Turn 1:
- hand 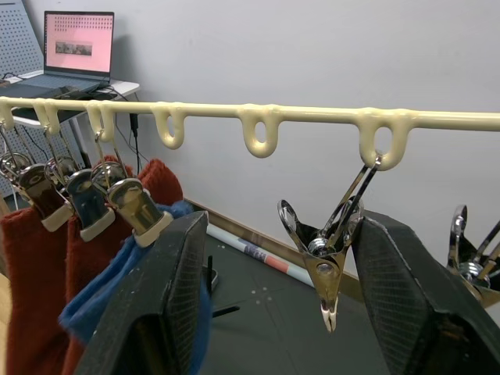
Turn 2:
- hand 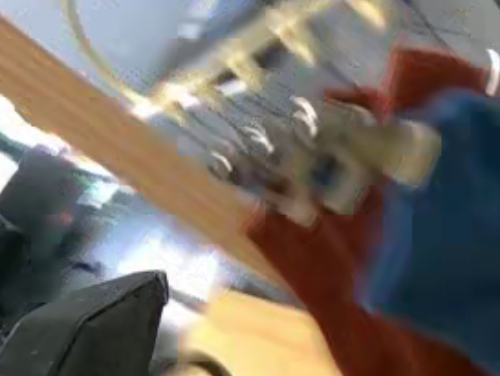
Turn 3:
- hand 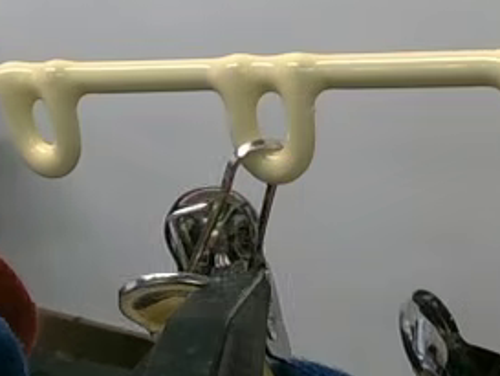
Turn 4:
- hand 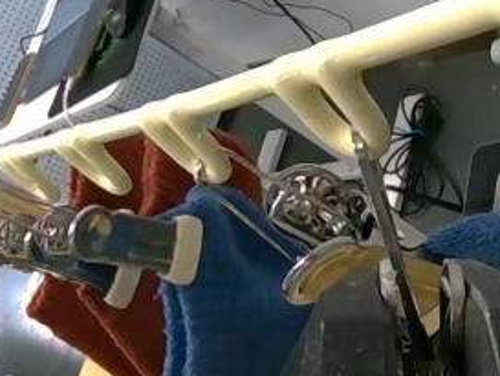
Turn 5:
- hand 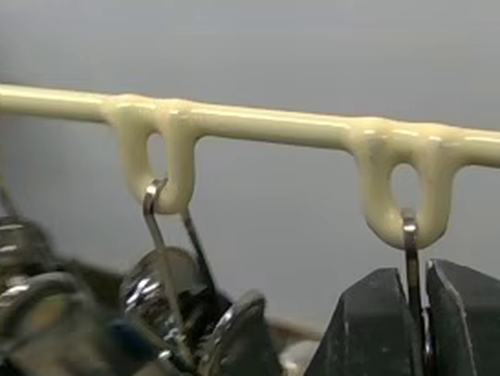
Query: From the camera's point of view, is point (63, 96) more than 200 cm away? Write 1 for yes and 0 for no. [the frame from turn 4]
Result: 0
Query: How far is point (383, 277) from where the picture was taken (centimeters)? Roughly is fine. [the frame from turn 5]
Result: I'd estimate 9 cm.
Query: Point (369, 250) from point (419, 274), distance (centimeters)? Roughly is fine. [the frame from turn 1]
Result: Around 2 cm, point to point.
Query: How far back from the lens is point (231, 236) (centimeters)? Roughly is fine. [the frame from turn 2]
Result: Roughly 60 cm from the viewpoint.
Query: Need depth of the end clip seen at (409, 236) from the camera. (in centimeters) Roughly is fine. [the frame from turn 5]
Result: 12 cm or so.
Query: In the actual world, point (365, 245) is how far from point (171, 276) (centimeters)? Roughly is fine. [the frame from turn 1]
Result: They're about 6 cm apart.
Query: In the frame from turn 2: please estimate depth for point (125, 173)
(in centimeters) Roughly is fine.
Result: Roughly 56 cm.
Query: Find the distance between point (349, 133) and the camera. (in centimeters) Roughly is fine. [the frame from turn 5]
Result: Roughly 12 cm.
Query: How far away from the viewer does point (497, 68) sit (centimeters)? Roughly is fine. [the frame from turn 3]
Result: That's 11 cm.
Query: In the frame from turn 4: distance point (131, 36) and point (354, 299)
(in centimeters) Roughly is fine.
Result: Best guess: 116 cm.
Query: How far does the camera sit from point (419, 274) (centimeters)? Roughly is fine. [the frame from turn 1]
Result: The camera is 7 cm from point (419, 274).
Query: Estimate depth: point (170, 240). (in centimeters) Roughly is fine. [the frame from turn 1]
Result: Approximately 8 cm.
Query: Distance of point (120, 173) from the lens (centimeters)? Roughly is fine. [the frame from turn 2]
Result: About 55 cm from the camera.
